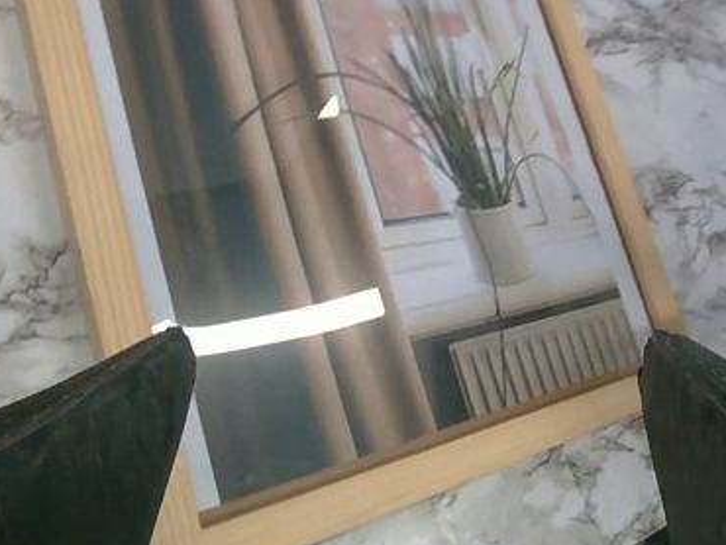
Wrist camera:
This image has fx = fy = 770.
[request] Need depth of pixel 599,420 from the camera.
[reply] 16.8 inches
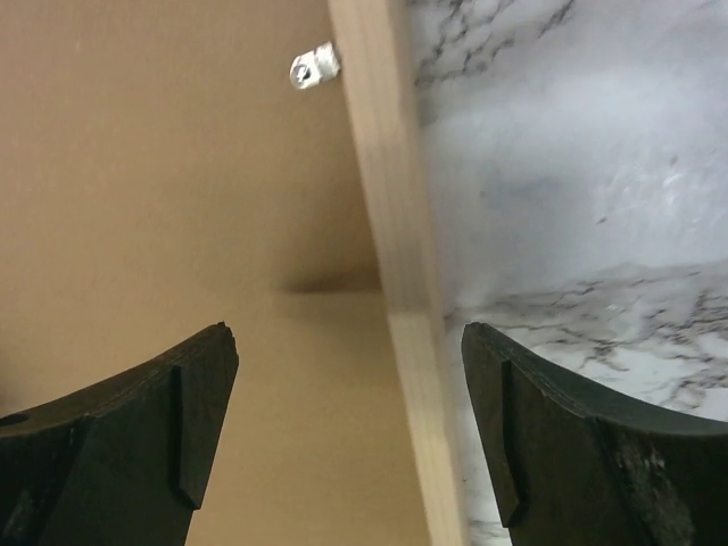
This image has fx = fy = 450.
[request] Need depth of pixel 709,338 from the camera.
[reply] 5.7 inches
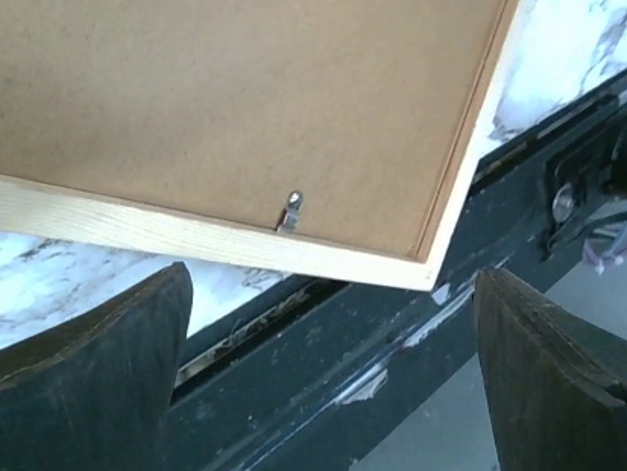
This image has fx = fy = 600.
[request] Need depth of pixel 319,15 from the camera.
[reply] 9.4 inches
